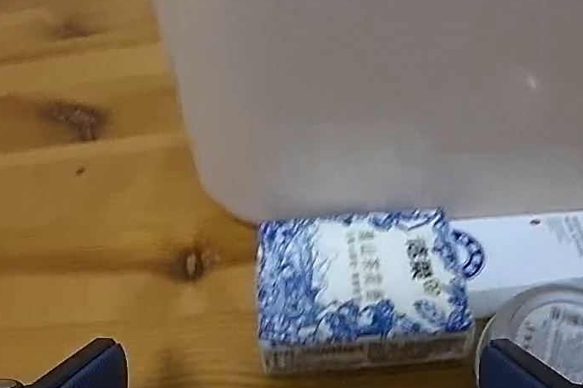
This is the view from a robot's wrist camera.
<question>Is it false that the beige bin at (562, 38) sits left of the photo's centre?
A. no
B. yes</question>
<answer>B. yes</answer>
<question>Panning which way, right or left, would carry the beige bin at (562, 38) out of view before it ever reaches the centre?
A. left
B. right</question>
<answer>A. left</answer>
